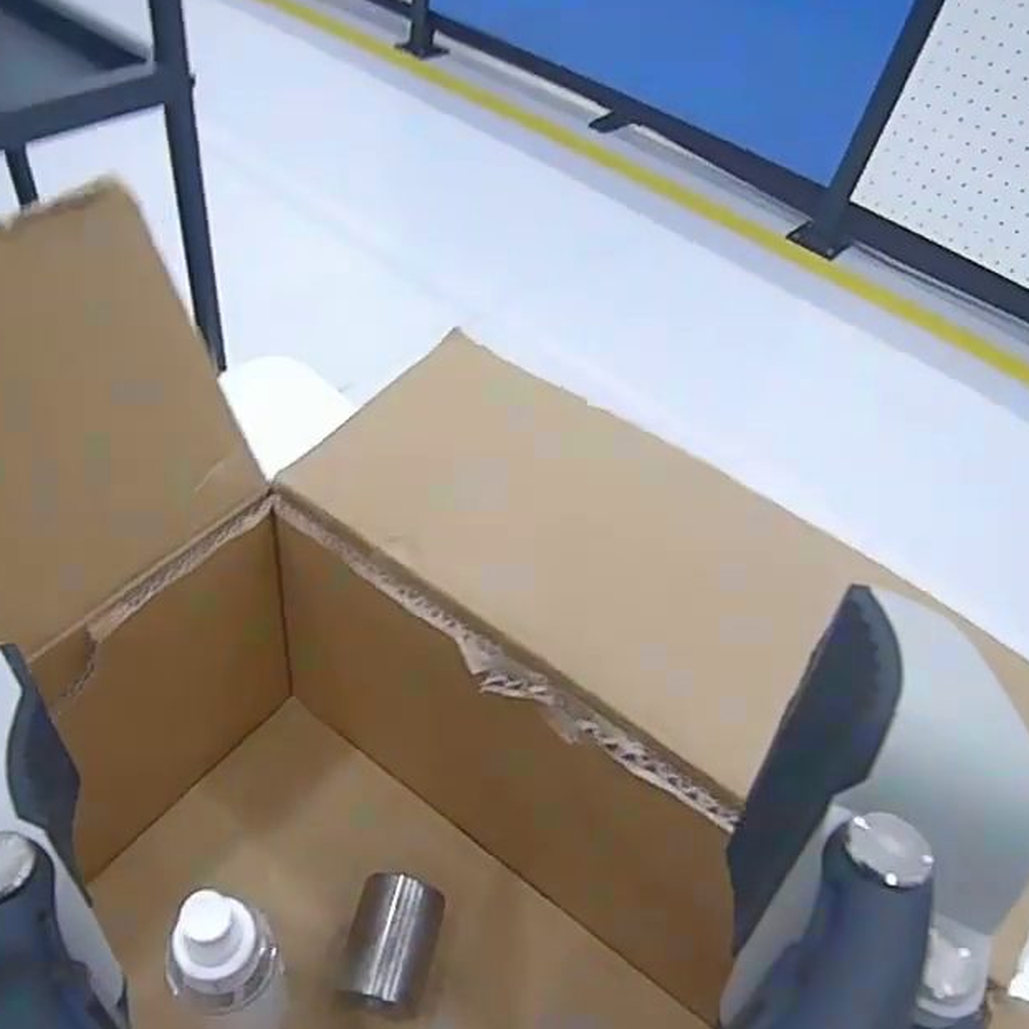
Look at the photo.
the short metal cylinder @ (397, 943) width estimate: 3.7 cm
